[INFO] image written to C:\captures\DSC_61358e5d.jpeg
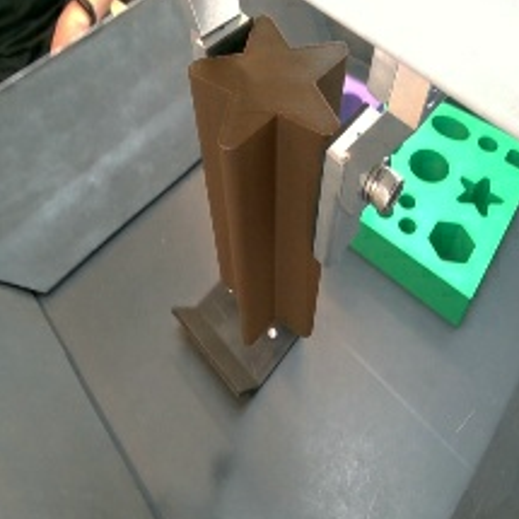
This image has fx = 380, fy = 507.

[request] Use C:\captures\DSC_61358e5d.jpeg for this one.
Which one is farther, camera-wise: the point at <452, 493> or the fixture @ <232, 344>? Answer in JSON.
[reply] {"answer": "fixture @ <232, 344>"}
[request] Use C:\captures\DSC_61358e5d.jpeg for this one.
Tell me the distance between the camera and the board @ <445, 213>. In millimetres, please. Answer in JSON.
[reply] {"answer_mm": 469}
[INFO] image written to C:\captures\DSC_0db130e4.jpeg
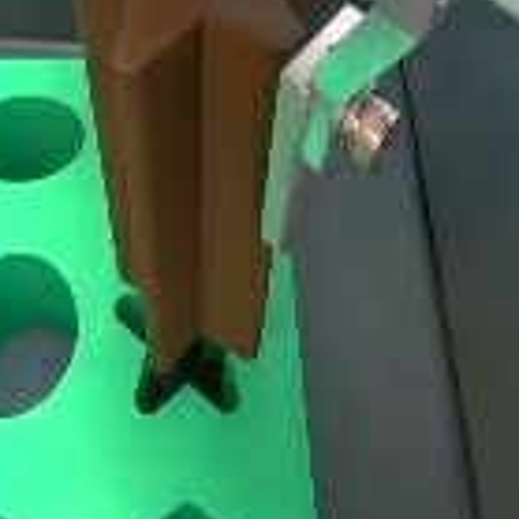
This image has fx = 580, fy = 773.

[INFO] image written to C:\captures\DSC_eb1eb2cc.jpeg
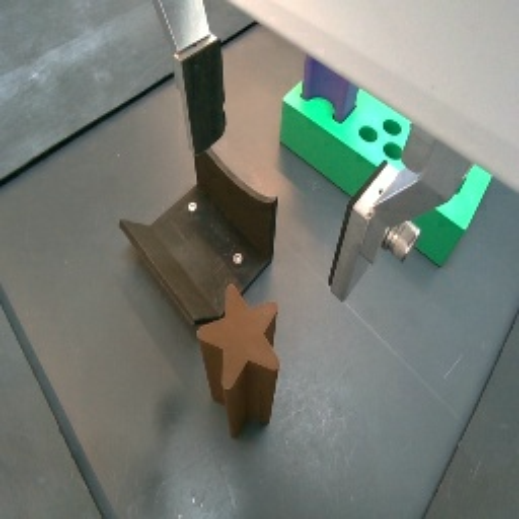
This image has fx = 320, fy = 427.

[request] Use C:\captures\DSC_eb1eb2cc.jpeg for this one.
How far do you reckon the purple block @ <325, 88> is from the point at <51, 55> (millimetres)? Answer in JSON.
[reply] {"answer_mm": 355}
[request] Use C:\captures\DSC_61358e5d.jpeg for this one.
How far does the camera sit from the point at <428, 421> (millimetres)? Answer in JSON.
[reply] {"answer_mm": 403}
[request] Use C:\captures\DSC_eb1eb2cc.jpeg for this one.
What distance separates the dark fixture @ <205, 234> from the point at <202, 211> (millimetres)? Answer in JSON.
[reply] {"answer_mm": 25}
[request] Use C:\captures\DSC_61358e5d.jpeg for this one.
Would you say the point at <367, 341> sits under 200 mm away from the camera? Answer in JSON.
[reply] {"answer": false}
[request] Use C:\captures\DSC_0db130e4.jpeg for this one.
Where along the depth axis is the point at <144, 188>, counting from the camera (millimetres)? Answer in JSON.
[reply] {"answer_mm": 125}
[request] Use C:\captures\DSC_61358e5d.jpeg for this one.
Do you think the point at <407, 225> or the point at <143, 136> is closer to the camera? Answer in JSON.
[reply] {"answer": "point at <407, 225>"}
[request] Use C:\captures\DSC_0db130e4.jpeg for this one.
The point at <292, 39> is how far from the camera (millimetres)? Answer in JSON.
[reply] {"answer_mm": 109}
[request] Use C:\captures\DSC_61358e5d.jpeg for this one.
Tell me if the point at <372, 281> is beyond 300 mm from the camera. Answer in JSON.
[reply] {"answer": true}
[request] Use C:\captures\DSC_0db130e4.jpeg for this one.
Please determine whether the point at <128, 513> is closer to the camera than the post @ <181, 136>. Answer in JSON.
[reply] {"answer": false}
